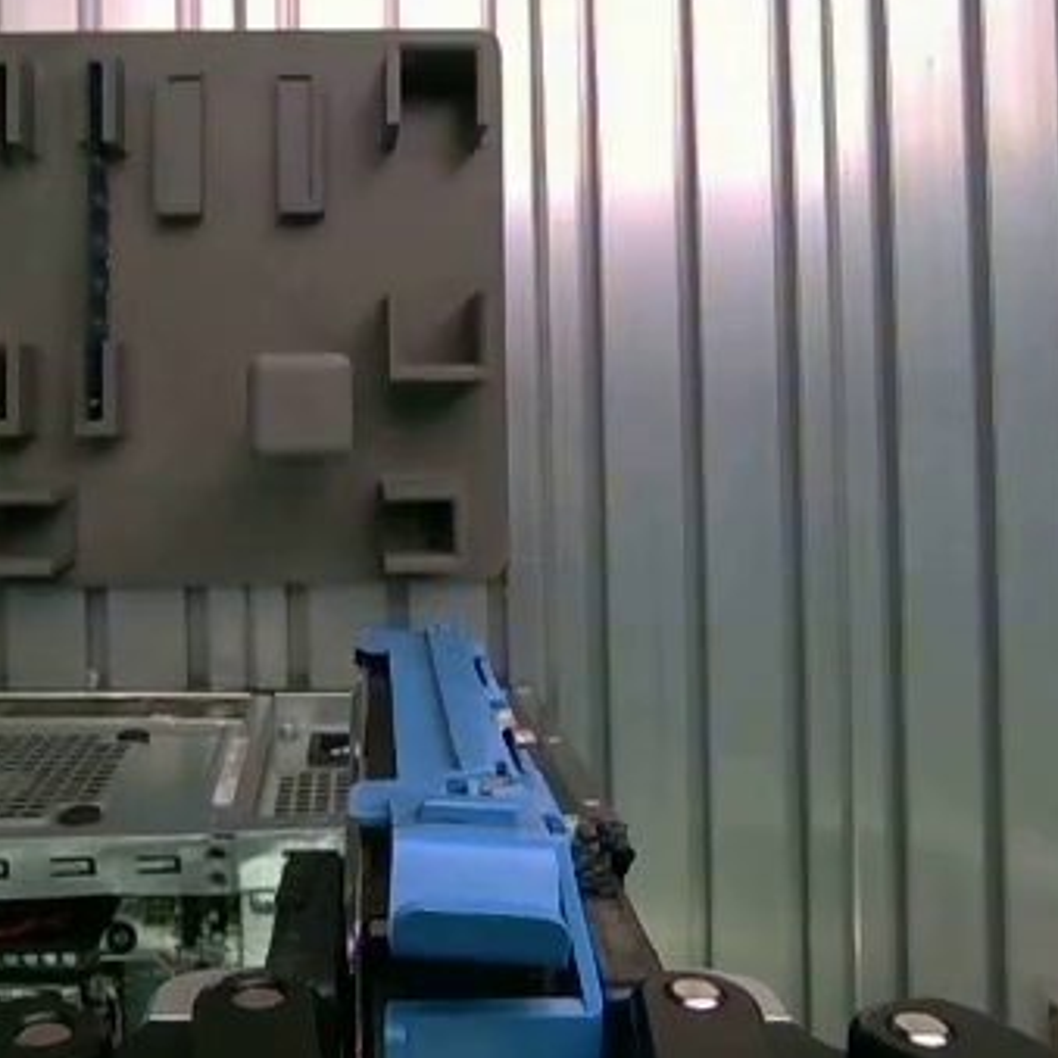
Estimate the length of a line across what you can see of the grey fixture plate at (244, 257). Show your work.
Real size ≈ 21.3 cm
Edges: (238, 36), (244, 582)
Size in pixels = √((244 − 238)² + (582 − 36)²) = 546 px
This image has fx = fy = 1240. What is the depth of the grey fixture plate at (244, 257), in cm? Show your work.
Distance from the camera = focal length × real size ÷ size in pixels = 1240 × 21.3 ÷ 546 = 48.4 cm
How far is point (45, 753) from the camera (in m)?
0.39
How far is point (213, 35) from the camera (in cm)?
48.3
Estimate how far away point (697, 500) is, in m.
0.49
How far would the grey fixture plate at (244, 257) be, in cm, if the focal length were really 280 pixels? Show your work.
Distance from the camera = focal length × real size ÷ size in pixels = 280 × 21.3 ÷ 546 = 10.9 cm
